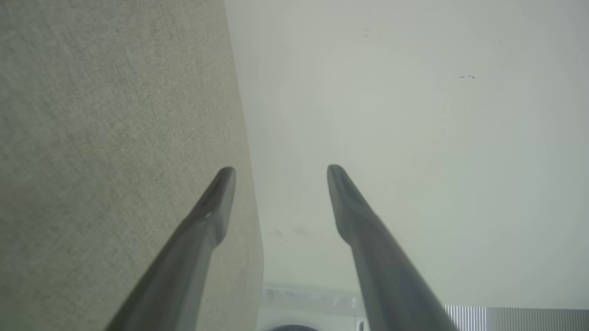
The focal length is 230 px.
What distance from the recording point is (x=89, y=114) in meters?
0.121

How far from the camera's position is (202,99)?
0.793 feet

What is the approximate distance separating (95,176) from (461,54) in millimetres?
695

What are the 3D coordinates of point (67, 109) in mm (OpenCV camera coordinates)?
(-114, -28, 110)

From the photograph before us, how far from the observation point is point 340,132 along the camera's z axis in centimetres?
67.2

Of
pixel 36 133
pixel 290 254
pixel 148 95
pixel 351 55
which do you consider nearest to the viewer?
pixel 36 133

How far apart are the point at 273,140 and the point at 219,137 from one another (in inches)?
16.56

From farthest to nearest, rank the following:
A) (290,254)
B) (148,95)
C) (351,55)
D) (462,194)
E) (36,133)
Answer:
(290,254)
(462,194)
(351,55)
(148,95)
(36,133)

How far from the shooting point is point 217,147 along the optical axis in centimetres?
28.1

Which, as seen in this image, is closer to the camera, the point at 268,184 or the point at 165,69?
the point at 165,69

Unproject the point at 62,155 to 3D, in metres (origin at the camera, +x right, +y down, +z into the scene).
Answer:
(-0.116, -0.005, 0.110)

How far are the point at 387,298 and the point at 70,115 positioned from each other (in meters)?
0.158

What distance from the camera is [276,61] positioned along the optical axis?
1.861 feet

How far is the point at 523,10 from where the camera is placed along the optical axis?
45.7 centimetres

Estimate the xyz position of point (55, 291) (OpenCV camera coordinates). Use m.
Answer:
(-0.123, 0.065, 0.113)

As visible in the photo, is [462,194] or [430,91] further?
[462,194]

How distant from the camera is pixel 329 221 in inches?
35.39

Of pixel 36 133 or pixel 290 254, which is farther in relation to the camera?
pixel 290 254

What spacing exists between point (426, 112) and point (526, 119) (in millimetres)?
273

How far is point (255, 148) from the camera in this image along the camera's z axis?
72.4 centimetres

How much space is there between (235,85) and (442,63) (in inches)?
19.69

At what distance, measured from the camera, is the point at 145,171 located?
165mm

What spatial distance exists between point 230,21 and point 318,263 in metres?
0.988
